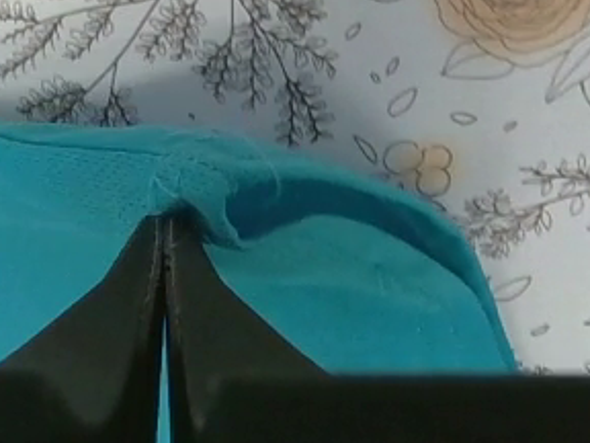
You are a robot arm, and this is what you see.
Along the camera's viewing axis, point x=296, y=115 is 0.203 meters out.
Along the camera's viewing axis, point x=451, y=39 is 0.194 meters out.
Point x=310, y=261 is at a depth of 0.205 meters.
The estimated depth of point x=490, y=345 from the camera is 0.220 meters.
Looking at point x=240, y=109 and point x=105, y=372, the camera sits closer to point x=105, y=372.
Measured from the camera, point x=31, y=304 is 0.222 meters away.
